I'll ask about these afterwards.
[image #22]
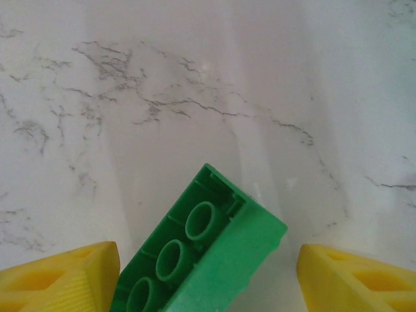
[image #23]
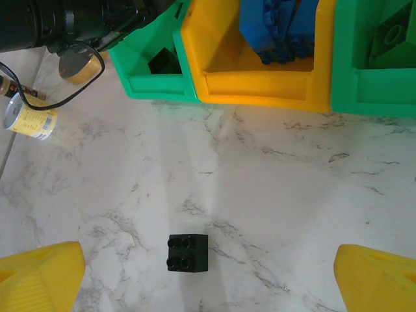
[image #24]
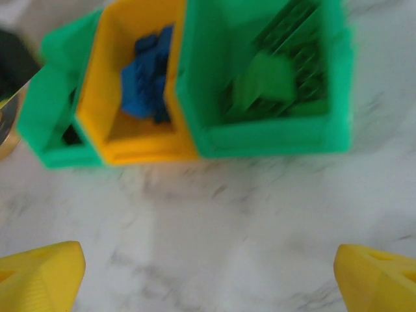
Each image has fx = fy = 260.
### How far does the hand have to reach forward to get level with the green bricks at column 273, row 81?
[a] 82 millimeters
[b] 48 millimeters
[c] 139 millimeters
c

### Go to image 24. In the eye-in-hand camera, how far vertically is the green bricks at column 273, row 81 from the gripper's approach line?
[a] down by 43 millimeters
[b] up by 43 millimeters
b

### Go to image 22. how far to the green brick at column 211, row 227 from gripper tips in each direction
right by 1 millimeter, up by 18 millimeters, back by 6 millimeters

